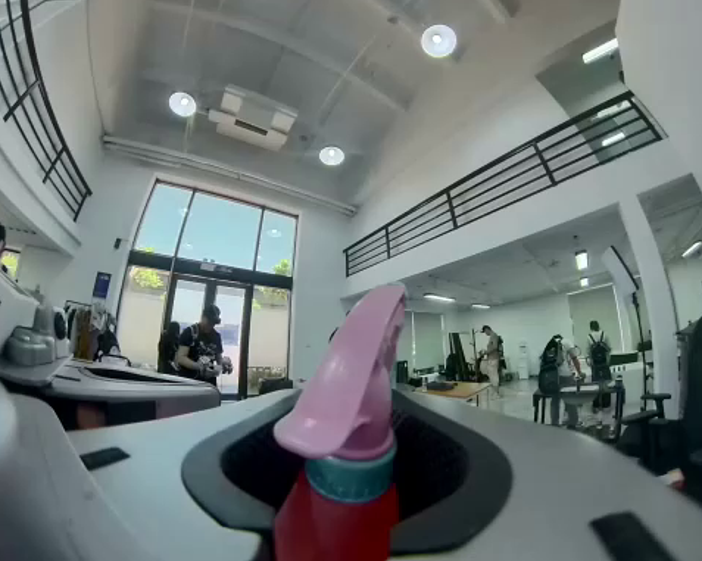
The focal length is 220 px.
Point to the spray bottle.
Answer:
[333, 504]

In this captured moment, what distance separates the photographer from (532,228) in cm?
186.1

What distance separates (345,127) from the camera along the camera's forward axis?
3.962 meters

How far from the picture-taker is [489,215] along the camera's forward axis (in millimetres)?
2278

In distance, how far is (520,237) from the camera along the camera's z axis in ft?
6.459

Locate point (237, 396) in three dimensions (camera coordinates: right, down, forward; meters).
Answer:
(-2.001, 2.041, 3.416)

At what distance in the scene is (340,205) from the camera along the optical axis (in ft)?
16.349

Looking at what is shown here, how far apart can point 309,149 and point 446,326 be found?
6363mm

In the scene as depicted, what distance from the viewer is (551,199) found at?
1697 millimetres

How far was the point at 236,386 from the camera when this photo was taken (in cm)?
346.0

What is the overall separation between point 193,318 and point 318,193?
3.591 meters

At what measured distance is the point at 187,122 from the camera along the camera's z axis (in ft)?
9.223

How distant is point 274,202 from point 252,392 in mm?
3751

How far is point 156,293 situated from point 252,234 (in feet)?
6.910

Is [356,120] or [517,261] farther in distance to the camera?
[356,120]

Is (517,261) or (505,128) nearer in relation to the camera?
(505,128)

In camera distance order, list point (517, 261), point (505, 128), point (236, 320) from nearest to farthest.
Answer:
point (505, 128), point (517, 261), point (236, 320)

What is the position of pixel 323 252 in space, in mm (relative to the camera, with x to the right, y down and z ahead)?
(-617, -615, 4838)
